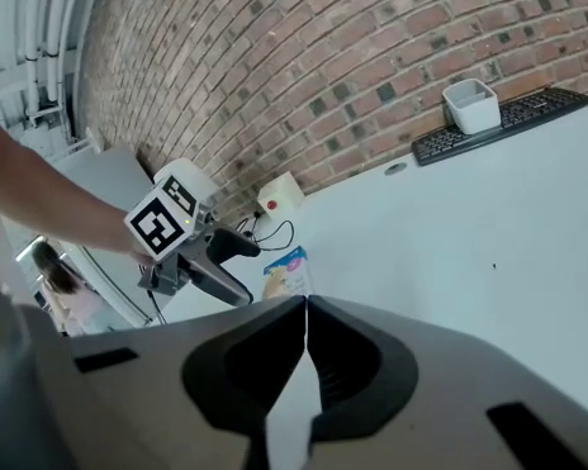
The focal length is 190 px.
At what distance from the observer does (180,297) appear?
621mm

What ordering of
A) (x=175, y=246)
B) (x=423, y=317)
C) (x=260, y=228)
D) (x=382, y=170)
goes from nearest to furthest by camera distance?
(x=423, y=317) → (x=175, y=246) → (x=382, y=170) → (x=260, y=228)

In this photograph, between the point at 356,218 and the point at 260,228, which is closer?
the point at 356,218

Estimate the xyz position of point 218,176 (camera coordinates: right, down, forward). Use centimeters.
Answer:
(-33.7, -24.9, 79.5)

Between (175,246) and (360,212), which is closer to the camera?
(175,246)

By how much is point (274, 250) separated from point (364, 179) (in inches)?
11.79

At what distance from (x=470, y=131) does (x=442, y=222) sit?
0.25m

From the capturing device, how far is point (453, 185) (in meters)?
0.24

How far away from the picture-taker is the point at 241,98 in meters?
0.52

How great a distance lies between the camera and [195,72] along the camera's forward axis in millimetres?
509

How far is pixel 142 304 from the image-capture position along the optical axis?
32.10 inches

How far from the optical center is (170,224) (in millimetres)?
197

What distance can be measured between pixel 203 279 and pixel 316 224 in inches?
10.88

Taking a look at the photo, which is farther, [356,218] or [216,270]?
[356,218]

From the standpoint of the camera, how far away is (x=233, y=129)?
61.3 cm

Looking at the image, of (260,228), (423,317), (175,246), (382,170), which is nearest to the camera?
(423,317)

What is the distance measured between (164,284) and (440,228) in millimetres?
385

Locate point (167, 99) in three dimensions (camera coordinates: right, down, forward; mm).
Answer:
(-565, -562, 629)

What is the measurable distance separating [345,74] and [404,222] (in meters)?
0.41

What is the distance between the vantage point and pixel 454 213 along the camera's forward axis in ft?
0.68

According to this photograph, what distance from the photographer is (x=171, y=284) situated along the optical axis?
23.8 centimetres

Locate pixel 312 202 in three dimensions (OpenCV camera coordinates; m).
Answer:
(0.056, -0.100, 0.576)

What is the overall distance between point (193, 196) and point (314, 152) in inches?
16.56
